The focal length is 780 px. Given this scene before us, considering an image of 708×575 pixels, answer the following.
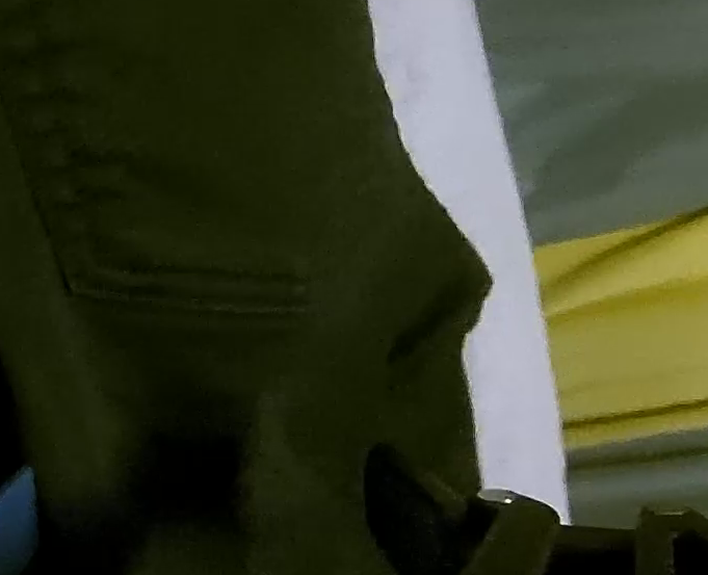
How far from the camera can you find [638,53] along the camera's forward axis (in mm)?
1005

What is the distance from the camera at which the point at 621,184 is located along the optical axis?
105.3 cm

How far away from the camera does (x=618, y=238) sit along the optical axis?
1060mm

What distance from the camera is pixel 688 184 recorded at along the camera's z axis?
1.007 m

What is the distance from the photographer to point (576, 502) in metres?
1.255

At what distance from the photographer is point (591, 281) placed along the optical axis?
1.067 m

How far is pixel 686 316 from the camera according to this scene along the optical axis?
3.411 ft

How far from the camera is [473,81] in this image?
523 millimetres
